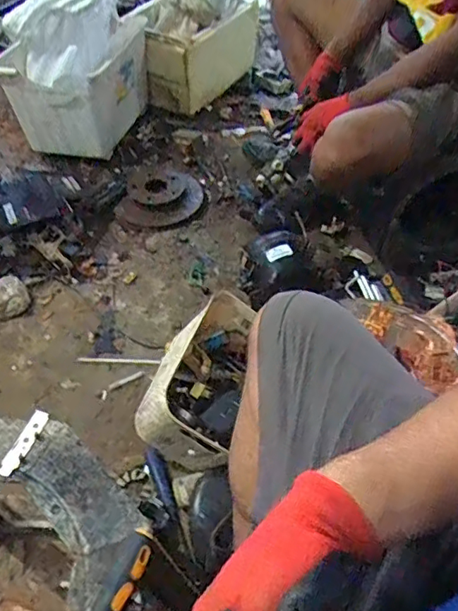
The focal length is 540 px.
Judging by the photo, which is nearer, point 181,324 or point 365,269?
point 181,324

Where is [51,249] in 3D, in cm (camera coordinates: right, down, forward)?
(-42.0, -13.2, 126.6)

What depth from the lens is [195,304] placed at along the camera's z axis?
1.186m

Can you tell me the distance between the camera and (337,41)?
3.740 ft

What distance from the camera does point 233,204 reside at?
1420mm

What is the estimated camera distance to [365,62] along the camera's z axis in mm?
1164

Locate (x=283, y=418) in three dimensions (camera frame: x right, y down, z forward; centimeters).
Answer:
(5.0, 10.4, 50.0)

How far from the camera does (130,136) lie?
5.150 ft

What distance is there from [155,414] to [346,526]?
0.536 metres

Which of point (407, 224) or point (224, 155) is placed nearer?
point (407, 224)

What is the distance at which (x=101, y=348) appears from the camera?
1120 millimetres

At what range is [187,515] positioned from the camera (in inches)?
34.25

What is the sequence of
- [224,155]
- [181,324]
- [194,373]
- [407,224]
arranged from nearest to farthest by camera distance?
1. [194,373]
2. [181,324]
3. [407,224]
4. [224,155]

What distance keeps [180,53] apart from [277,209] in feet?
1.848

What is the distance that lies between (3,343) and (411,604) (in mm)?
946

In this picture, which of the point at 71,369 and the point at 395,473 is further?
the point at 71,369

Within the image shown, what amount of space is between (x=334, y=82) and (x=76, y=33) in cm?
62.8

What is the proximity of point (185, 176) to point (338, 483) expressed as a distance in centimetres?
123.8

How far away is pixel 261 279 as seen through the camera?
3.787 feet

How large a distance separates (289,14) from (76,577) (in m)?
1.284

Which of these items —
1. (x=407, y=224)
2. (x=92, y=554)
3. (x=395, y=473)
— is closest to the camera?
(x=395, y=473)

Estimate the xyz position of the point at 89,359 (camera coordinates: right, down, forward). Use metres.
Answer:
(-0.285, 0.110, 1.099)

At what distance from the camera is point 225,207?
142.8cm
